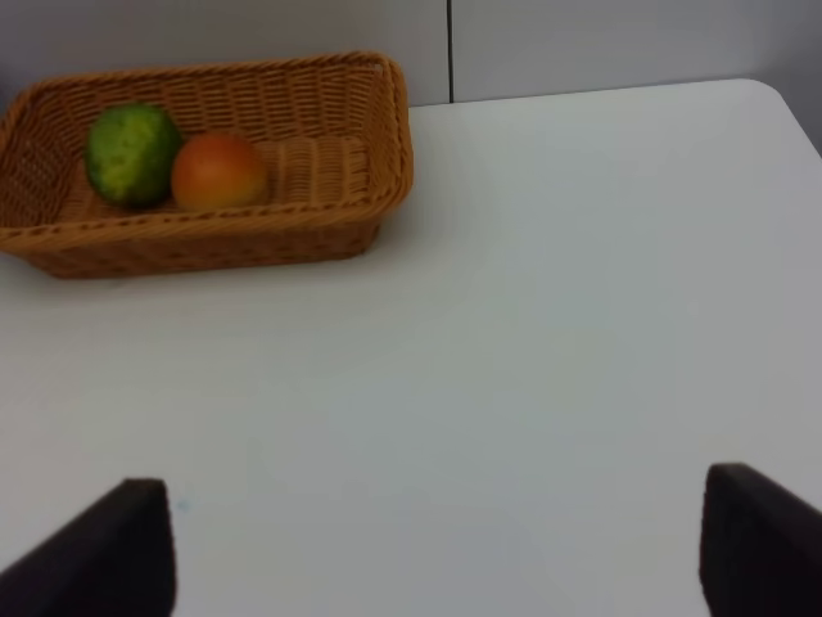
The lateral shift required before the jaws line up with the peach seen at column 218, row 171 is 12.6 centimeters left.
Measured from the camera, the citrus fruit seen at column 132, row 153 is 50.6 centimeters away.
In the gripper's forward direction, the gap from the tips to the peach seen at column 218, row 171 measures 40.1 centimeters.
In the pointing direction, the distance still to close between the jaws and the tan basket seen at column 321, row 232 is 37.1 centimeters.
The lateral correction needed for the tan basket seen at column 321, row 232 is to the left.
